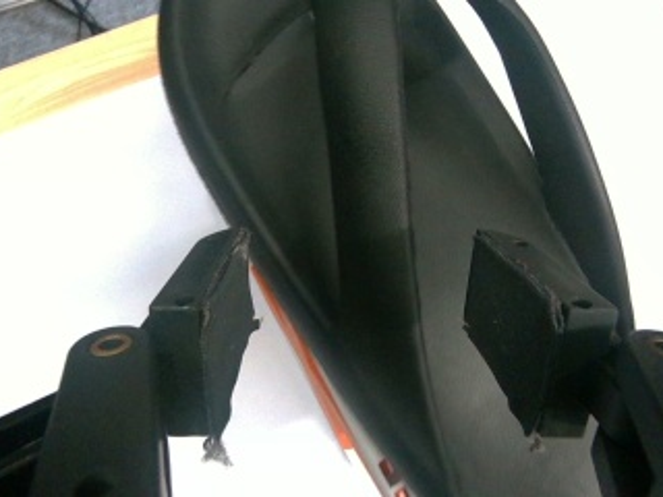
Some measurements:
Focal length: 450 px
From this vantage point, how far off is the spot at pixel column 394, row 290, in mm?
It's about 138 millimeters away.
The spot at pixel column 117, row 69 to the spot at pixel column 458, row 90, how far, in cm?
Just about 29.7 centimeters.
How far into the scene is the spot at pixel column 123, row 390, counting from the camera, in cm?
The camera is 5.8 centimeters from the spot at pixel column 123, row 390.
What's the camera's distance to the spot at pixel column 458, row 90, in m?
About 0.209 meters from the camera.
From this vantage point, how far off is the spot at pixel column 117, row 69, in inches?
Its depth is about 14.5 inches.
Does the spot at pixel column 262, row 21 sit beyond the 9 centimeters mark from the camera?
yep
